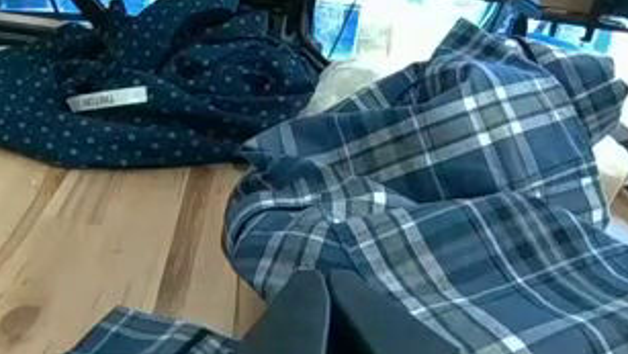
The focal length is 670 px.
Input: Based on this photo, what's the distance between the spot at pixel (82, 352) and the spot at pixel (342, 33)? [cm] Use a full sentence.
Output: The direct distance between the spot at pixel (82, 352) and the spot at pixel (342, 33) works out to 53.5 cm.
Input: Range to the spot at pixel (401, 324)? [cm] Use a full sentence.
Output: The photo places the spot at pixel (401, 324) at a depth of 8.4 cm.
Input: Report the depth value at the spot at pixel (54, 215). [cm] Use a full sentence.
Output: The distance from the camera to the spot at pixel (54, 215) is 42.4 cm.
Input: What's the z-distance of the spot at pixel (342, 33) from the camera? [cm] Use a full sentence.
Output: The distance from the camera to the spot at pixel (342, 33) is 75.6 cm.
